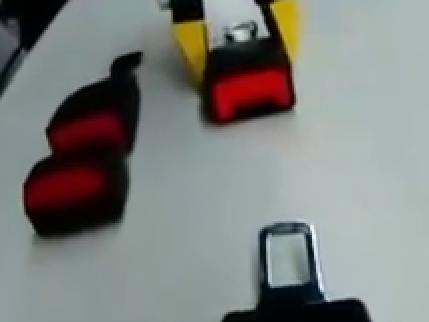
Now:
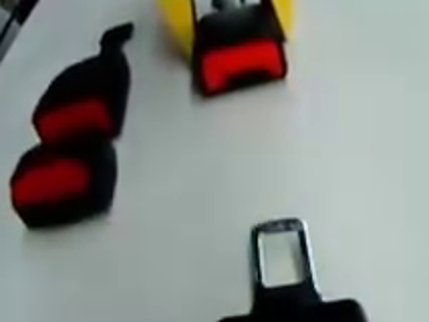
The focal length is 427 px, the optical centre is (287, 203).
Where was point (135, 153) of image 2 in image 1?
[147, 171]
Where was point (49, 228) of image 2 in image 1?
[58, 236]
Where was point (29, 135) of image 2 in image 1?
[41, 149]
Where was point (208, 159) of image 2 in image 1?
[218, 176]
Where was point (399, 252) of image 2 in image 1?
[406, 257]
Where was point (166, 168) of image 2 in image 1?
[176, 183]
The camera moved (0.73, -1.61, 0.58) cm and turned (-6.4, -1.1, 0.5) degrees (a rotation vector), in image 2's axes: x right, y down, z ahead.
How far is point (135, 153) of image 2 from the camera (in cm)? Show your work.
Match in image 1: (147, 171)
Lens distortion: too large to triangulate
Estimated depth ≈ 21.4 cm
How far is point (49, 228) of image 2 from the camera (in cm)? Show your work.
Match in image 1: (58, 236)
Lens distortion: too large to triangulate
Estimated depth ≈ 19.0 cm
